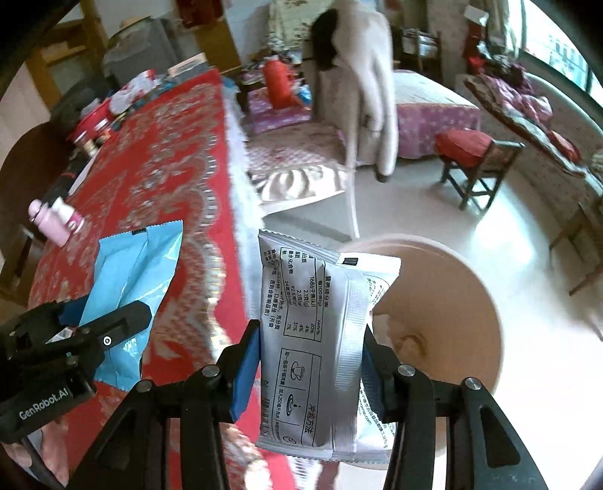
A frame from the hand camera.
Could you estimate how far the blue packet is from the camera (inches)? Leave out the unit.

4.8

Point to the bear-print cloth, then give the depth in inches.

no bear-print cloth in view

Depth to the small red-cushioned stool, please. In inches, please. Leave out the unit.

31.6

Give a pixel on the beige round bin, and its distance along the optical axis in inches.

(445, 313), 11.5 in

Am I right that the pale coat is closer to the camera than the point at (375, 375), or not?

no

